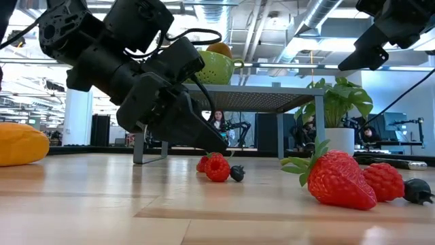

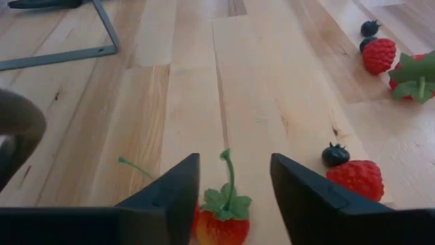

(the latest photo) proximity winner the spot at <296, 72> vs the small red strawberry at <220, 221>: small red strawberry at <220, 221>
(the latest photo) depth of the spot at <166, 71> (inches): 8.1
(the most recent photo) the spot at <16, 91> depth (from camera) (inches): 8.1
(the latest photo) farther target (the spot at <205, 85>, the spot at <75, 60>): spot at <75, 60>
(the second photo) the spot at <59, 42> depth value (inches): 10.0
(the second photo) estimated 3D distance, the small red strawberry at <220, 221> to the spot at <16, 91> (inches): 9.0
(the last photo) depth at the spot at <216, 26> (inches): 9.7
